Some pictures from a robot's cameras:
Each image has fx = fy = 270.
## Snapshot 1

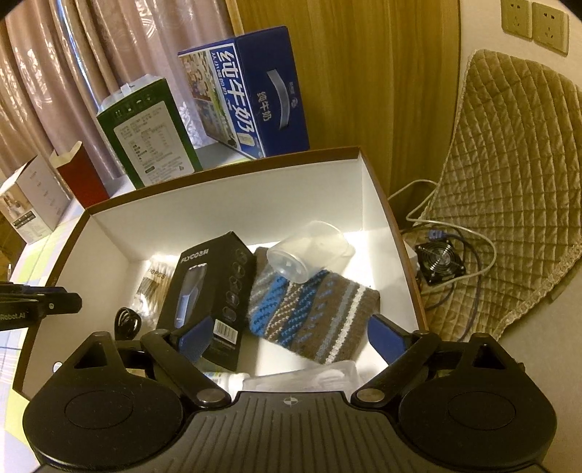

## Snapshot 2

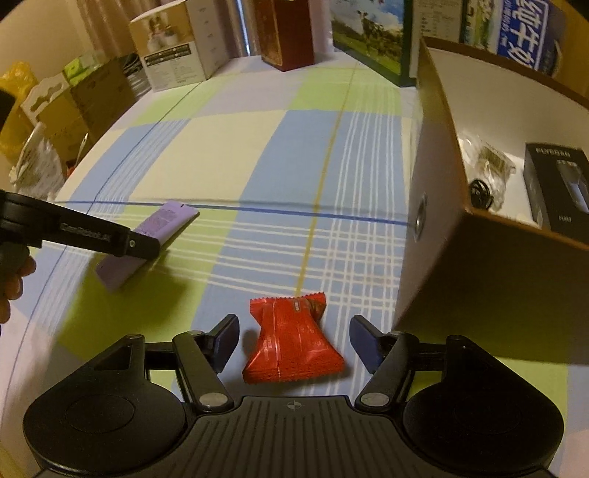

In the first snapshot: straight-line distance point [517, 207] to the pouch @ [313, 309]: 461 mm
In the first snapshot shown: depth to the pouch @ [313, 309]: 250 mm
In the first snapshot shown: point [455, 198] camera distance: 587 mm
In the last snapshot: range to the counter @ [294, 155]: 274 mm
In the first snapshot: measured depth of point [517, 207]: 385 mm
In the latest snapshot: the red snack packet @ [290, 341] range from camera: 126 mm
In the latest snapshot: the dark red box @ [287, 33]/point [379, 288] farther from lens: the dark red box @ [287, 33]
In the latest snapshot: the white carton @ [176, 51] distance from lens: 382 mm
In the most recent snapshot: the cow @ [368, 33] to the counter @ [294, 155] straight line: 308 mm
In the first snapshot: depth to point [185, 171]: 456 mm
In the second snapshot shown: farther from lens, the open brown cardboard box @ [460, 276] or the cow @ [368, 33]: the cow
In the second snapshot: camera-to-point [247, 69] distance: 446 mm
